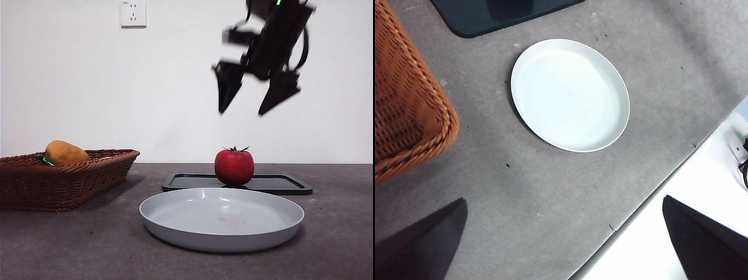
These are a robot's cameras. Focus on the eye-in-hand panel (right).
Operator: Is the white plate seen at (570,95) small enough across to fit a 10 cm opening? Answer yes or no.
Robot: no
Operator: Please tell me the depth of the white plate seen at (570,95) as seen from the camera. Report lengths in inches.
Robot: About 16.0 in from the camera.
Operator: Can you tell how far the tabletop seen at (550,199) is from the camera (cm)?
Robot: 34.2 cm or so.
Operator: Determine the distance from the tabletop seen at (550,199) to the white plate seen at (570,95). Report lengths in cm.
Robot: Close to 16.1 cm.
